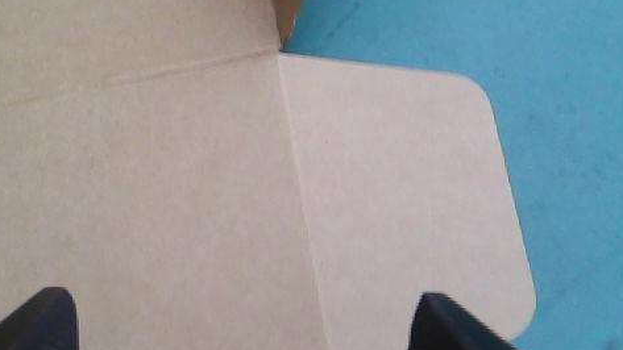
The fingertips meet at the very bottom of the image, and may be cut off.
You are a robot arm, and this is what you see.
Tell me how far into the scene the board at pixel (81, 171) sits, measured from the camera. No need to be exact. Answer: Somewhere near 34 cm.
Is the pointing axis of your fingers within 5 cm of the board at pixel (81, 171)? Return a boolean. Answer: False
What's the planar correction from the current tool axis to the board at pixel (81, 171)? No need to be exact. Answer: It's 8 cm left and 5 cm down in the gripper's frame.
